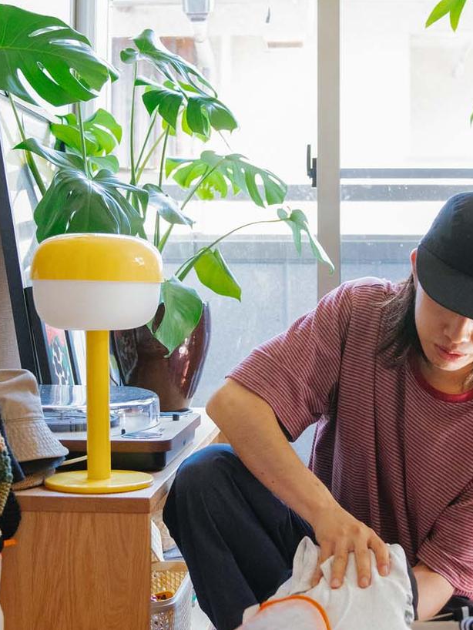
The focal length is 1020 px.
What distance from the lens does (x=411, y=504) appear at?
5.68ft

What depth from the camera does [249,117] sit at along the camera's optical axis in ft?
11.2

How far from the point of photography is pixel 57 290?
5.29 feet

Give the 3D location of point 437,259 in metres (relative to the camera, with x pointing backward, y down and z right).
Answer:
(-1.50, -0.08, 0.30)

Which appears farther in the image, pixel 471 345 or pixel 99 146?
pixel 99 146

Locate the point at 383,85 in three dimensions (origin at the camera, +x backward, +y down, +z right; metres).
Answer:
(-3.39, -0.77, 0.49)

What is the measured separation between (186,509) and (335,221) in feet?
5.90

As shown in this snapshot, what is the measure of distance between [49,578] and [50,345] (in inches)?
37.7

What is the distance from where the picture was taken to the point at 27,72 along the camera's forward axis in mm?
2232

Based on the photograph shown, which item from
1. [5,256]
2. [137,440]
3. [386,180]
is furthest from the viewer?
[386,180]

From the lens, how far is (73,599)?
5.18ft

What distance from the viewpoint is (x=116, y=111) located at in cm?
346

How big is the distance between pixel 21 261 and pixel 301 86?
4.52 feet

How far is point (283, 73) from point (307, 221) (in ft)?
1.80

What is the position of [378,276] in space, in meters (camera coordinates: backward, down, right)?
(-3.40, -0.13, 0.48)

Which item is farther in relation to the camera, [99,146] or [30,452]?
[99,146]

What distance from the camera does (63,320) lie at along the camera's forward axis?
1623 mm

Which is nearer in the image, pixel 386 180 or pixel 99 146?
pixel 99 146

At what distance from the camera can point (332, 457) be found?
1.86 meters

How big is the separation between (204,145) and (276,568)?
2.01 meters

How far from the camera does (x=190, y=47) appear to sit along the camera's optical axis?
11.3 ft

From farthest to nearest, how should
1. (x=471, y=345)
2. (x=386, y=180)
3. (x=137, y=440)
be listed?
(x=386, y=180) > (x=137, y=440) > (x=471, y=345)

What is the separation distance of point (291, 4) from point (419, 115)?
57cm
